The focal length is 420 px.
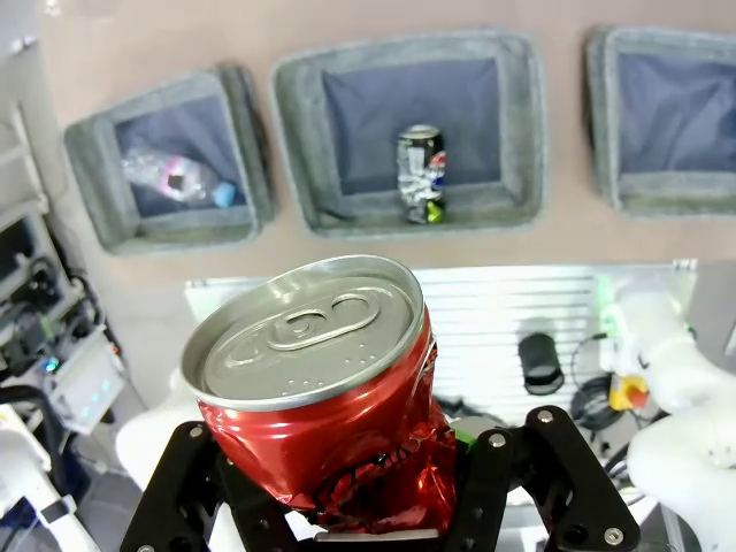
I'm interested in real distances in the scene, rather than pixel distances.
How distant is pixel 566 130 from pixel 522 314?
1.325ft

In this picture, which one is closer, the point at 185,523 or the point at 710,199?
the point at 185,523

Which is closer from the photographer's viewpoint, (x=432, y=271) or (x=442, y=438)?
(x=442, y=438)

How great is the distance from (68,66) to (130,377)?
2343 millimetres

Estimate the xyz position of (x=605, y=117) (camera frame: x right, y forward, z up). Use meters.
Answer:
(0.260, 0.379, 0.183)

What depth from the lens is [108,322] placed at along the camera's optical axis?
2.129 meters

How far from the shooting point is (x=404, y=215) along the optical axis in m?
0.524

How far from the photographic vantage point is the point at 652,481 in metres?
0.423

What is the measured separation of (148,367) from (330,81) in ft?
7.580

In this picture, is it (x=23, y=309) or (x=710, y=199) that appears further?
(x=23, y=309)

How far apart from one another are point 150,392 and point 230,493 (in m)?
2.750

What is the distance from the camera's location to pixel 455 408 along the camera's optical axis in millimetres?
909

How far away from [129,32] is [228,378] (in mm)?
605

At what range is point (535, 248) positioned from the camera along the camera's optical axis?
0.546m

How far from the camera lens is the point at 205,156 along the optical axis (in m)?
0.540

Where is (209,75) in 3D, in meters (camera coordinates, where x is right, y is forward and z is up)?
(-0.170, 0.401, 0.233)

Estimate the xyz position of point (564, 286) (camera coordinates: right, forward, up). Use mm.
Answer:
(369, 724, 1)

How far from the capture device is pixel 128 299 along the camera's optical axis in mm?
1989

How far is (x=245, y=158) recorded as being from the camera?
46.4 cm

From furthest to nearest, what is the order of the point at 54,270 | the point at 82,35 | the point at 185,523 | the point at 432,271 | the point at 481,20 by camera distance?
the point at 54,270, the point at 432,271, the point at 82,35, the point at 481,20, the point at 185,523

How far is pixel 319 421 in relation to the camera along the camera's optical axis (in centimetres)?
8.5

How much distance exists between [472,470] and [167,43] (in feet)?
1.975

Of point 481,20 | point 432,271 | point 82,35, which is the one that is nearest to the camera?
point 481,20
